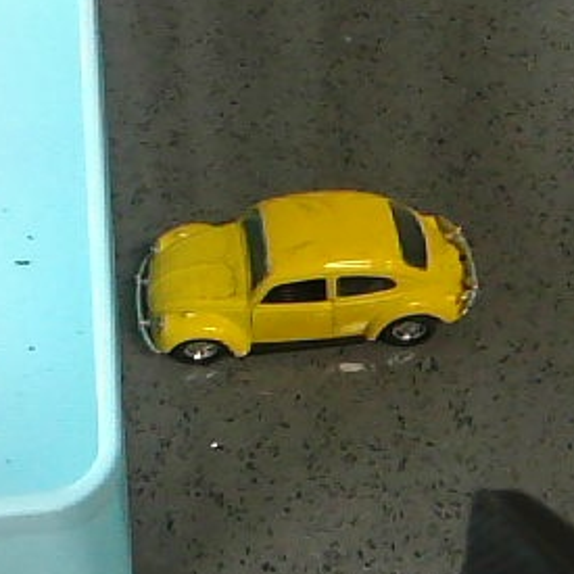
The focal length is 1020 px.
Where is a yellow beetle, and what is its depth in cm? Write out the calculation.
Pixel: (316, 266)
Edge pixels: (298, 194), (311, 340)
Size in pixels = √((311 − 298)² + (340 − 194)²) = 147 px
Actual size ≈ 4.7 cm
Distance from the camera = focal length × actual size / size in pixels = 1020 × 4.7 / 147 = 32.6 cm
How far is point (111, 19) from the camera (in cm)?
44.2
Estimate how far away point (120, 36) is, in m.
0.436
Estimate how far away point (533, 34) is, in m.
0.419
